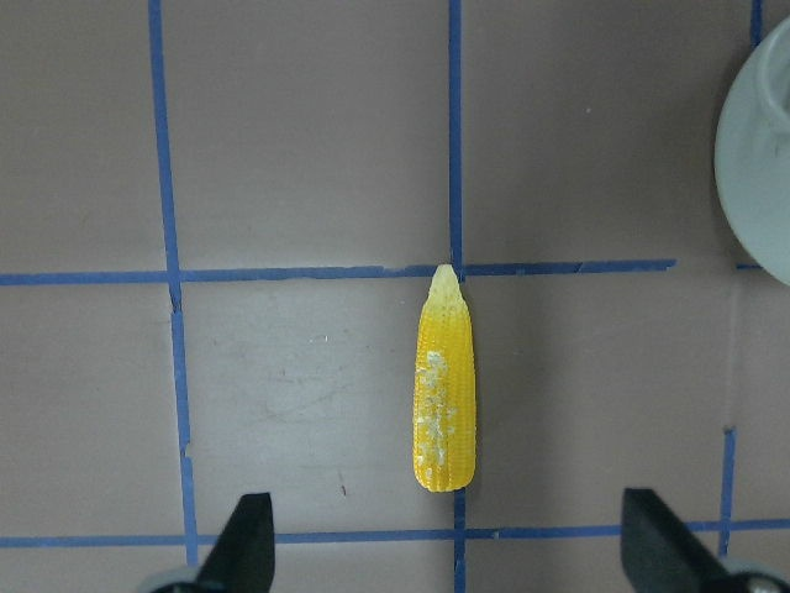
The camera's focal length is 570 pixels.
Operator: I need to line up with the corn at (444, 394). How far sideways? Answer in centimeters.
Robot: right 2
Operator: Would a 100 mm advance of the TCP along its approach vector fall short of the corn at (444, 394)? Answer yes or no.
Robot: yes
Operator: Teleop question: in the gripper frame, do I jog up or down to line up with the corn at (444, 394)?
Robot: down
